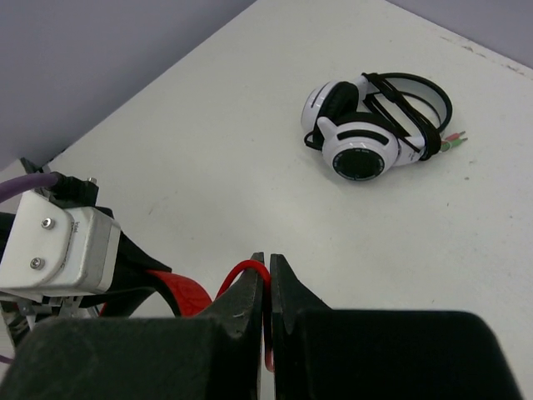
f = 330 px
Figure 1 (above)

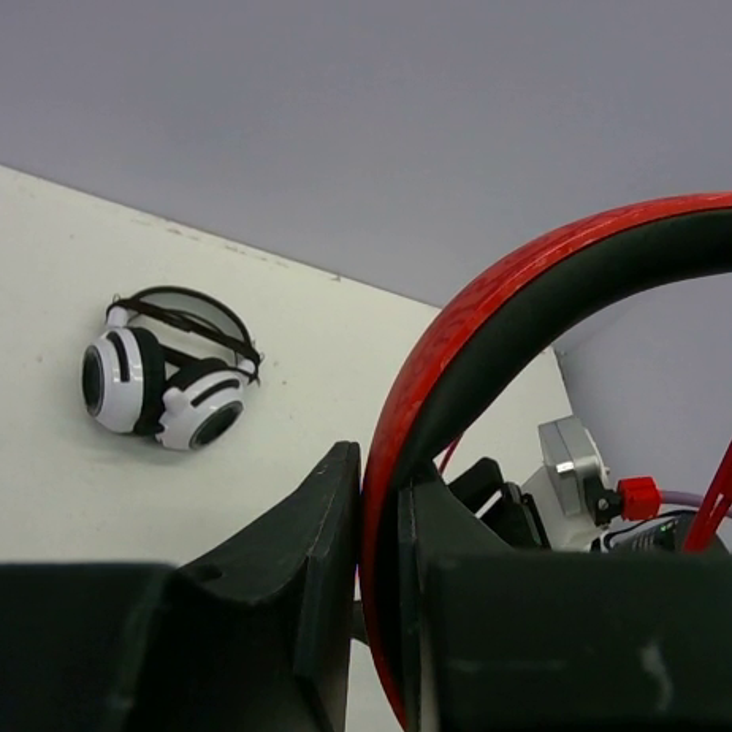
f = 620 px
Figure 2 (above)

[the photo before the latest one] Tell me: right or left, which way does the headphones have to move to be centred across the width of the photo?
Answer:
left
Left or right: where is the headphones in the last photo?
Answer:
left
